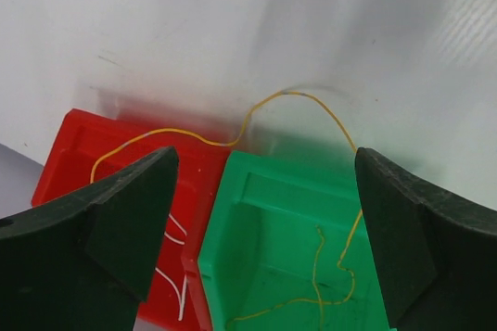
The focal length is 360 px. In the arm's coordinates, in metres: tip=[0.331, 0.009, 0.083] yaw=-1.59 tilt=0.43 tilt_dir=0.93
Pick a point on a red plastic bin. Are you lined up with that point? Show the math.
Red plastic bin: at (88, 135)
Where the gripper would land: (310, 74)
Offset right in the picture ≈ -0.139 m
Offset up in the picture ≈ -0.051 m
Picture right, in the arm's axes = (cos(yaw), sin(yaw)) = (cos(-1.59), sin(-1.59)) = (-0.019, -1.000)
Picture up, in the arm's axes = (-sin(yaw), cos(yaw)) = (1.000, -0.019)
Move = offset right × picture right + offset up × picture up = -0.139 × (-0.019, -1.000) + (-0.051) × (1.000, -0.019) = (-0.048, 0.140) m
Goal = tip + move = (0.331, 0.009) + (-0.048, 0.140) = (0.283, 0.149) m
Distance to move = √((-0.048)² + 0.140²) = 0.148 m
Lined up (within 0.02 m)? 0.148 ≥ 0.02, so no
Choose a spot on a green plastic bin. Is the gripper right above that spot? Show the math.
Green plastic bin: at (261, 242)
Where the gripper would land: (310, 74)
Offset right in the picture ≈ -0.037 m
Offset up in the picture ≈ -0.177 m
Picture right, in the arm's axes = (cos(yaw), sin(yaw)) = (cos(-1.59), sin(-1.59)) = (-0.019, -1.000)
Picture up, in the arm's axes = (-sin(yaw), cos(yaw)) = (1.000, -0.019)
Move = offset right × picture right + offset up × picture up = -0.037 × (-0.019, -1.000) + (-0.177) × (1.000, -0.019) = (-0.176, 0.040) m
Goal = tip + move = (0.331, 0.009) + (-0.176, 0.040) = (0.155, 0.049) m
Distance to move = √((-0.176)² + 0.040²) = 0.180 m
Lined up (within 0.02 m)? 0.180 ≥ 0.02, so no
